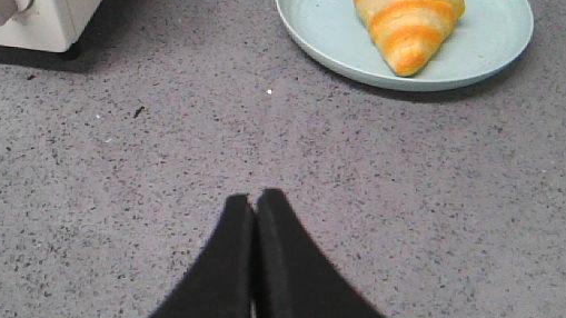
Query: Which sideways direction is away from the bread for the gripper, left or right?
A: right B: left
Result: B
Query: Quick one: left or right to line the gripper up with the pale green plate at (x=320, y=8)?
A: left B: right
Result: B
